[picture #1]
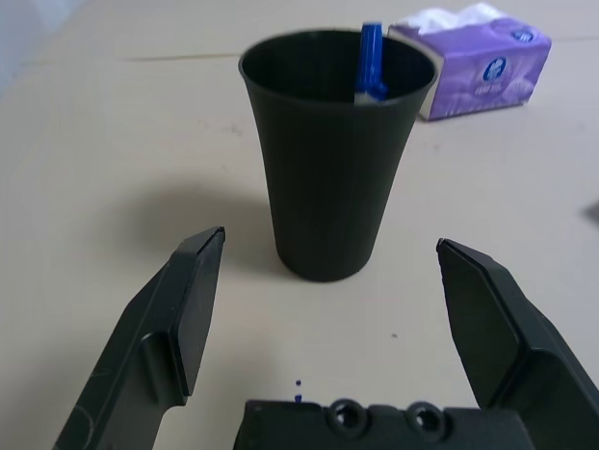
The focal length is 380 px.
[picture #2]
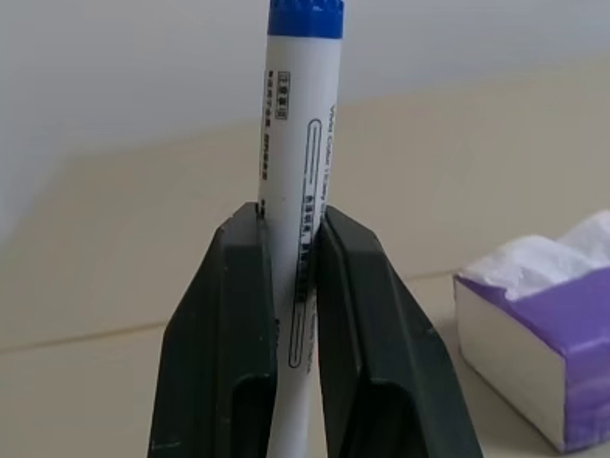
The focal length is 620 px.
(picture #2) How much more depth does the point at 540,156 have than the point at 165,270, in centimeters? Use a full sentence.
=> How much farther the point at 540,156 is than the point at 165,270 from the camera: 10.1 cm.
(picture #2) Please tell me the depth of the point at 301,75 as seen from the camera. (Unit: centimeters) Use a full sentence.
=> The point at 301,75 is at a depth of 10.9 cm.
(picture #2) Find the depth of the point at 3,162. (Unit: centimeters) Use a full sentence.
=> From the look of it, the point at 3,162 is 94.2 cm from the camera.
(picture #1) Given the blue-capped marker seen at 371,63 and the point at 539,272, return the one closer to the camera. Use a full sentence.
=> Comparing the blue-capped marker seen at 371,63 and the point at 539,272, the smaller distance from the camera belongs to the blue-capped marker seen at 371,63.
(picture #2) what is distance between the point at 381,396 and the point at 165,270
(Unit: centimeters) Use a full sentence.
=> A string stretched from the point at 381,396 to the point at 165,270 would measure 46.2 cm.
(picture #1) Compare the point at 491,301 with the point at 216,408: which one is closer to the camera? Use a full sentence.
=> Between the point at 491,301 and the point at 216,408, the one closer to the camera is the point at 491,301.
